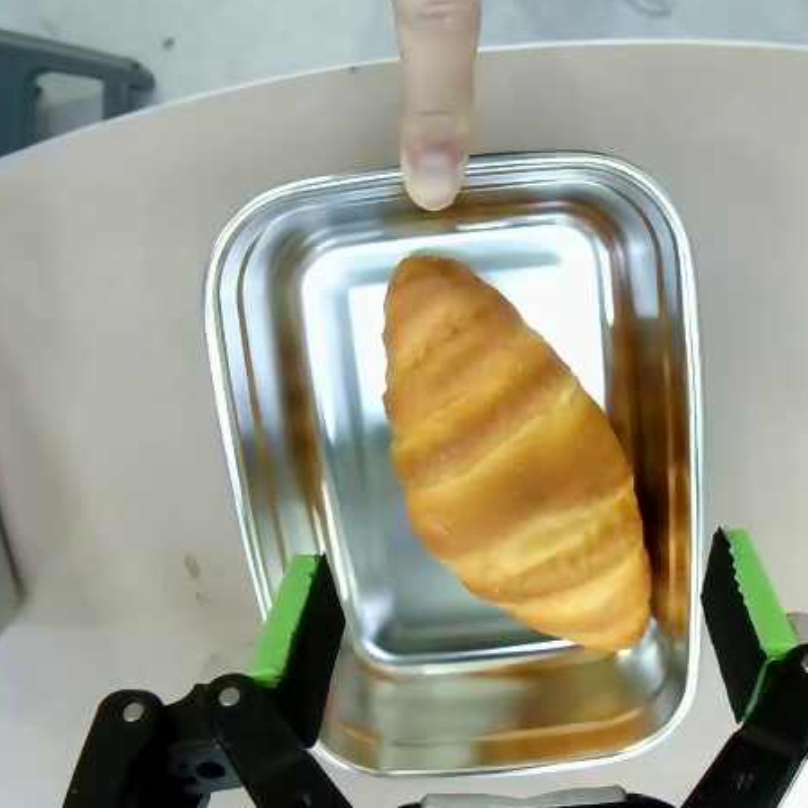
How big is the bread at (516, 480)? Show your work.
True size ≈ 12.2 cm
Edge pixels: (451, 260), (562, 636)
Size in pixels = √((562 − 451)² + (636 − 260)²) = 392 px
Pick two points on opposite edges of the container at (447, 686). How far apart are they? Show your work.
True size ≈ 12.7 cm
Edge pixels: (235, 494), (698, 440)
Size in pixels = √((698 − 235)² + (494 − 440)²) = 466 px
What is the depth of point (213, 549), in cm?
23.1
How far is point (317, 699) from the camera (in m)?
0.11
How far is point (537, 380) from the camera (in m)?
0.18
